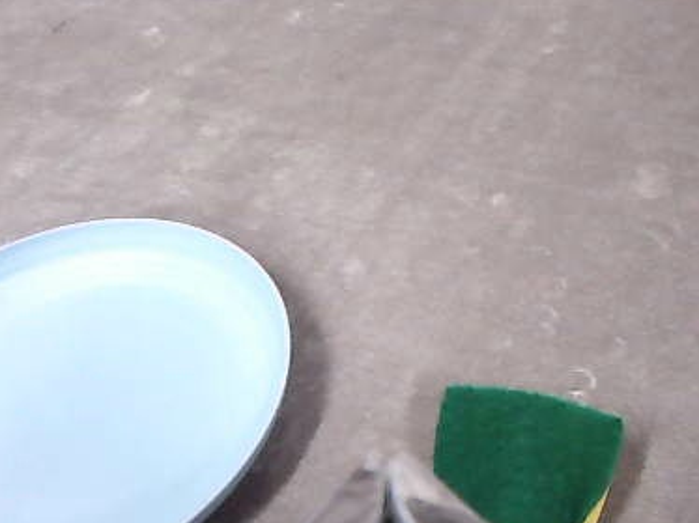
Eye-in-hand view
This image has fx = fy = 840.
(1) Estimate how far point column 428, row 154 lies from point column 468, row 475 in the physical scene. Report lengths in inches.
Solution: 8.9in
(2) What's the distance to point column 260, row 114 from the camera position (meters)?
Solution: 0.521m
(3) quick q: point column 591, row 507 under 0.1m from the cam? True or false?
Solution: false
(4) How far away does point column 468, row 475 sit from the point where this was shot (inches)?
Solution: 11.5in
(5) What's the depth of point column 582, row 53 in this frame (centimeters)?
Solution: 51.7cm
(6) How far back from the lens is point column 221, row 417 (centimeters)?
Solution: 35.5cm
